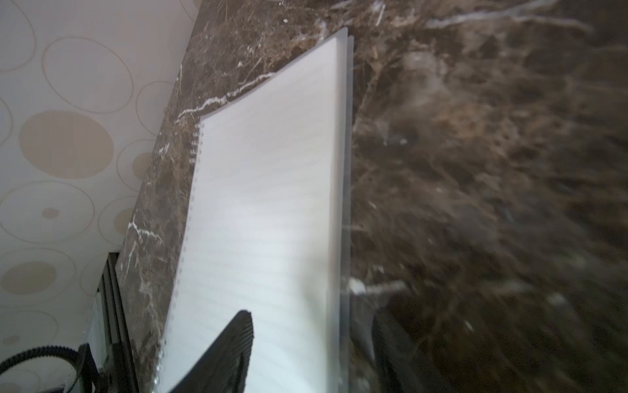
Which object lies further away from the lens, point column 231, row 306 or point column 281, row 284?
point column 231, row 306

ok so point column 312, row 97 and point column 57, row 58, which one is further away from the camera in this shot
point column 57, row 58

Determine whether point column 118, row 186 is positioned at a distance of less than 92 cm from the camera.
yes

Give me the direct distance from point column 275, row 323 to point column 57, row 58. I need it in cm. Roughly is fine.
49 cm

